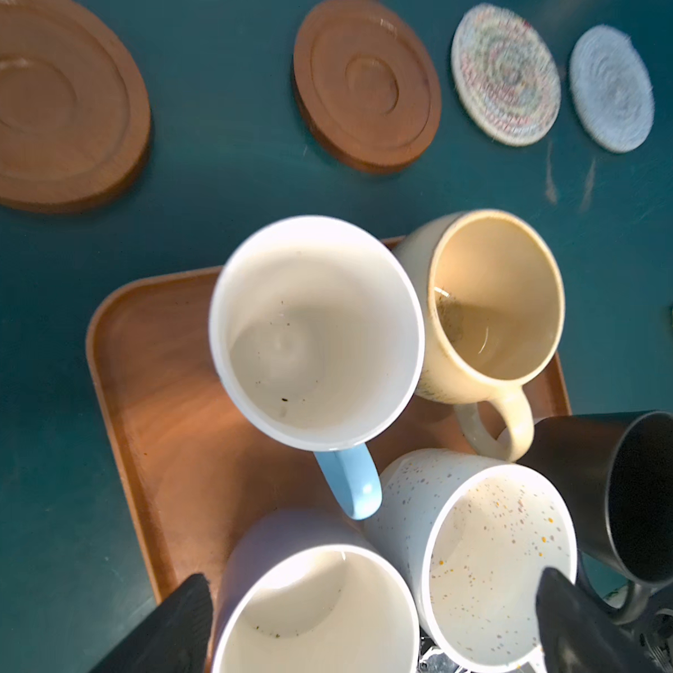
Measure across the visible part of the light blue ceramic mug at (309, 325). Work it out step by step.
Real size ≈ 8.4 cm
Edges: (233, 253), (400, 412)
Size in the image = √((400 − 233)² + (412 − 253)²) = 231 px
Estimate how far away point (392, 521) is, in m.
0.201
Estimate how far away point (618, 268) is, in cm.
35.2
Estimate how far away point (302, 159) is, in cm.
24.8
